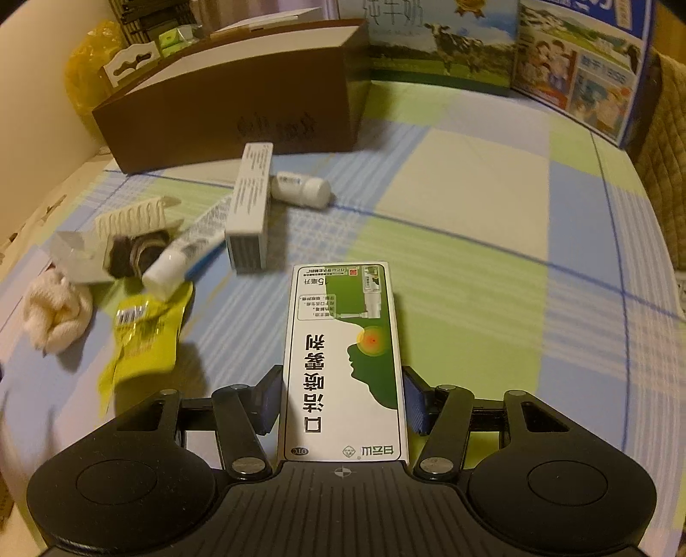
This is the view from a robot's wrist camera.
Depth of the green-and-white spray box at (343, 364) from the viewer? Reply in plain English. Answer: The green-and-white spray box at (343, 364) is at a depth of 0.130m.
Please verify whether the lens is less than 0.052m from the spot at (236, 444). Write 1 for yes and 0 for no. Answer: 0
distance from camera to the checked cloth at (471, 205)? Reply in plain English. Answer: Along the camera's viewing axis, the checked cloth at (471, 205) is 0.253m out.
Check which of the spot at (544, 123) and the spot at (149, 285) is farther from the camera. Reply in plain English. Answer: Between the spot at (149, 285) and the spot at (544, 123), the one that lies farther from the camera is the spot at (544, 123).
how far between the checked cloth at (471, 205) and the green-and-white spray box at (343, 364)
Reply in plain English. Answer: Between the checked cloth at (471, 205) and the green-and-white spray box at (343, 364), the distance is 0.196m.
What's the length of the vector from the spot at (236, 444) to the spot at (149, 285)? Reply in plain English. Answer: The spot at (236, 444) and the spot at (149, 285) are 0.194m apart.
